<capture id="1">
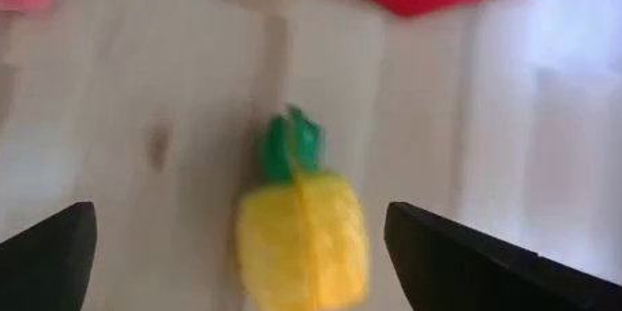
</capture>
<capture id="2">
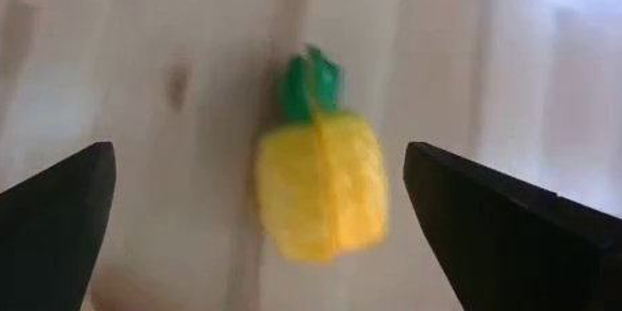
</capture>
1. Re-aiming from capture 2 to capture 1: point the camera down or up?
up
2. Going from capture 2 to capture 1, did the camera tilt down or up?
up
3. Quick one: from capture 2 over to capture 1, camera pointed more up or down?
up
